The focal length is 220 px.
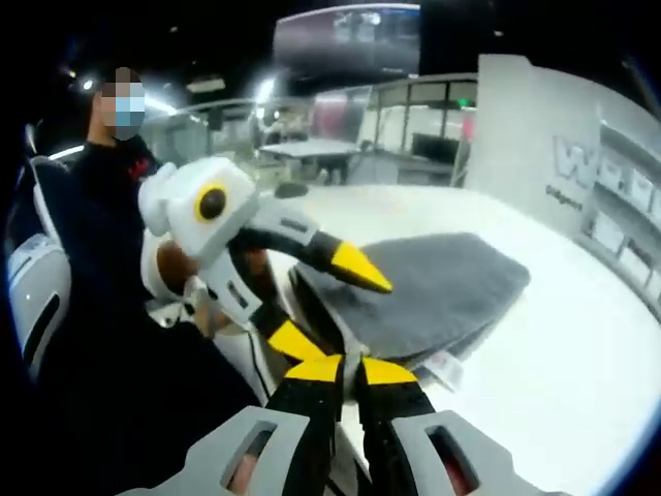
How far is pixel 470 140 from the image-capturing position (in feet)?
7.418

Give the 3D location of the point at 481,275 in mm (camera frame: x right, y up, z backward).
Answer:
(183, -25, -251)

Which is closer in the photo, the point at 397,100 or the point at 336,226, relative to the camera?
the point at 336,226

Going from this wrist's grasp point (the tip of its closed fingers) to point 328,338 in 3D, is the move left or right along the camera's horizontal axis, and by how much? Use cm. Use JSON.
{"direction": "left", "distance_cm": 2.5}

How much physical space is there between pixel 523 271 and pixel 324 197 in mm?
506

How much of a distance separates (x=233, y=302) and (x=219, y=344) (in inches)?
7.51

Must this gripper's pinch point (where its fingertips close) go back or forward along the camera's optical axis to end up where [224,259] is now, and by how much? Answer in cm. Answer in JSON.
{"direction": "forward", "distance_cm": 2.8}

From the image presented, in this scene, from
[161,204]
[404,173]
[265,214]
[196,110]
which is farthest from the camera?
[196,110]

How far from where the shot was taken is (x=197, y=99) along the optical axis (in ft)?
9.975

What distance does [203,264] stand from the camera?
0.146m

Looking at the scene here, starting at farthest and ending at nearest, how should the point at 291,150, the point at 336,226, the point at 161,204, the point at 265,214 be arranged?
1. the point at 291,150
2. the point at 336,226
3. the point at 265,214
4. the point at 161,204

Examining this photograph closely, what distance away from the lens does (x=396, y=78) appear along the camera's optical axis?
550 mm

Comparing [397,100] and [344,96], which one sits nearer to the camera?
[344,96]

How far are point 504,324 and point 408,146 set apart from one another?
14.843 feet

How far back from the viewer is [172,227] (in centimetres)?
11.4

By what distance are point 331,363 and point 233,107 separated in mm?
5273

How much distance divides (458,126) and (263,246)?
4.000m

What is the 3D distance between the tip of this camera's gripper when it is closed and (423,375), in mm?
85

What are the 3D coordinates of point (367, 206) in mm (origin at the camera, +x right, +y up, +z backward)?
(59, 131, -558)

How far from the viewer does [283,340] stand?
0.133m

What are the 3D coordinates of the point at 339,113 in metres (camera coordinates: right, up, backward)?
(-0.020, 0.545, -0.706)

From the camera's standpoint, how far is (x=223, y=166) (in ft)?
0.400

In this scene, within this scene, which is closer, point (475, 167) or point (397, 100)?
point (475, 167)

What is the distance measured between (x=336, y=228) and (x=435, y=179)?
2.592m

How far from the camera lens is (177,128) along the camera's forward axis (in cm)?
297.0

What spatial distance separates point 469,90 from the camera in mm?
2379

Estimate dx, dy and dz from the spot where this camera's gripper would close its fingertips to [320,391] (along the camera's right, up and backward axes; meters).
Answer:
(-0.021, 0.003, 0.054)
